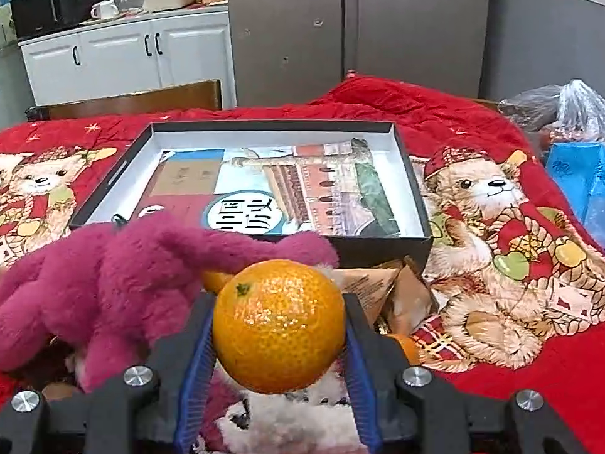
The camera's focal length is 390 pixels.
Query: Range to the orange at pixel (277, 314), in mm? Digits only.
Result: 95
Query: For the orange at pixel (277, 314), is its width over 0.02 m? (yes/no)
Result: yes
